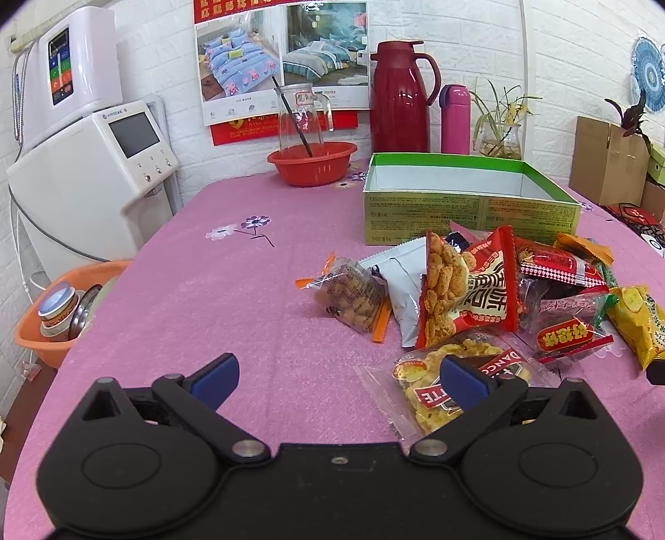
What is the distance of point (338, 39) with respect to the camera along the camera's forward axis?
0.534 metres

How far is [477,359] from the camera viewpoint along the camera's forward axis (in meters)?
0.187

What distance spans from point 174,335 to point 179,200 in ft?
2.056

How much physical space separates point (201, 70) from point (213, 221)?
0.416 metres

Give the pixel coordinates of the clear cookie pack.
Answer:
(430, 369)

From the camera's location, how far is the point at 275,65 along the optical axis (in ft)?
1.840

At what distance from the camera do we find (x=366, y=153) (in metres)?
0.718

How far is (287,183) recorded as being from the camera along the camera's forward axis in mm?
599

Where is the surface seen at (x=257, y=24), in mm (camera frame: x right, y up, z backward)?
(-189, 590, -498)

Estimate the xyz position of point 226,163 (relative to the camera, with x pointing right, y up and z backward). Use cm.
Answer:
(-29.0, 31.0, -71.0)

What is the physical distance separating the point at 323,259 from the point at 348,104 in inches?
18.59

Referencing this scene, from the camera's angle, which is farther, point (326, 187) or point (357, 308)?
point (326, 187)

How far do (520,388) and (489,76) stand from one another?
0.831 meters

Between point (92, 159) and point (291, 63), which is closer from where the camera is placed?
point (92, 159)

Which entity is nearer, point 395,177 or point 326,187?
point 395,177

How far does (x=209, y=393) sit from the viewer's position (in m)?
0.102

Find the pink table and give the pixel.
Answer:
(233, 299)

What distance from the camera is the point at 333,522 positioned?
0.131 ft

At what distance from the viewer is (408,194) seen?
323 millimetres
